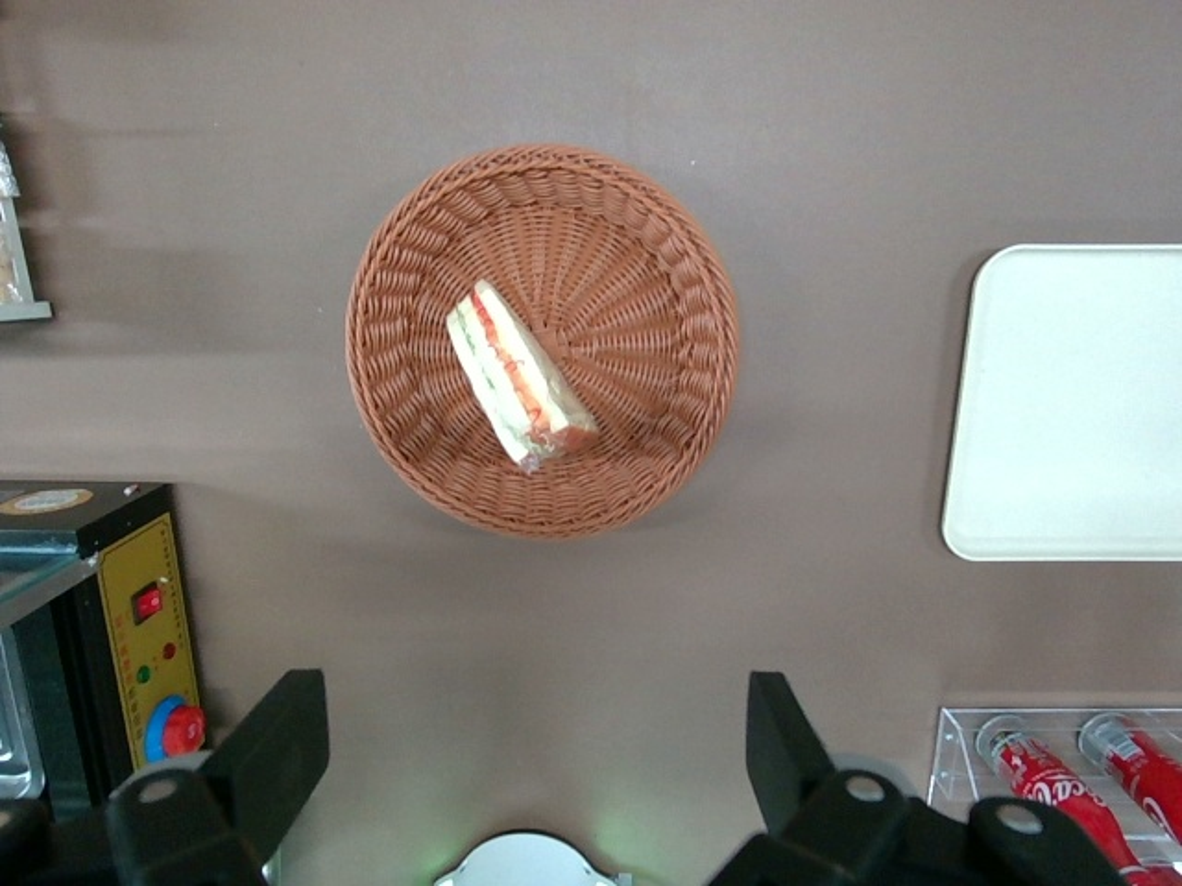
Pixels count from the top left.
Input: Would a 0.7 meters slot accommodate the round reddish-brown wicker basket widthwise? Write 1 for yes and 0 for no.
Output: 1
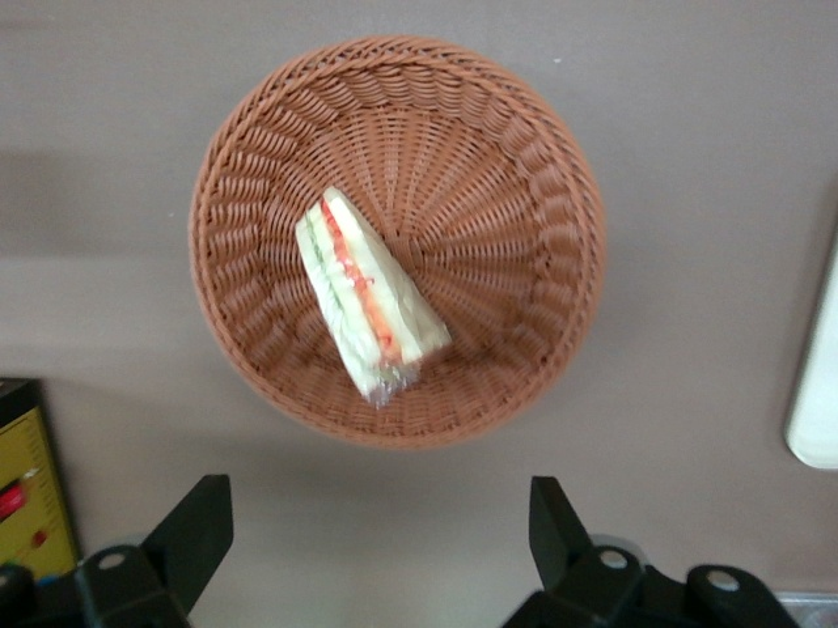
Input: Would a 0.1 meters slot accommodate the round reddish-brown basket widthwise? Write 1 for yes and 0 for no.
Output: 0
